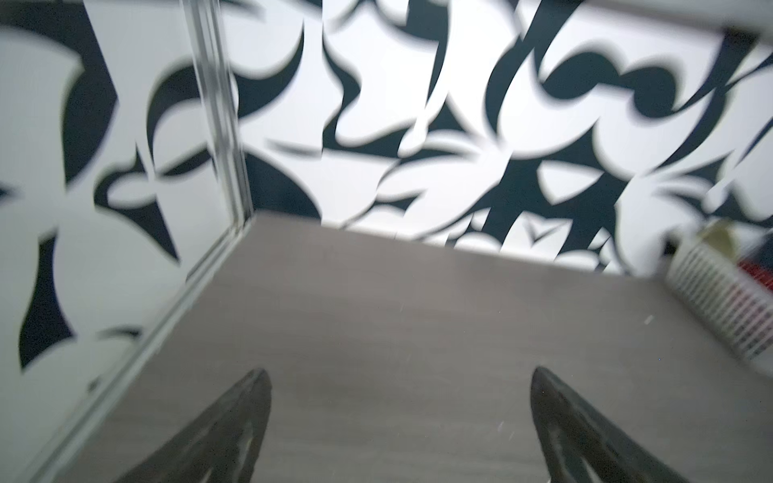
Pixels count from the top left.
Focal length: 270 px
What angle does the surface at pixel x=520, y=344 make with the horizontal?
0 deg
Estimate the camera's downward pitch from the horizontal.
38 deg
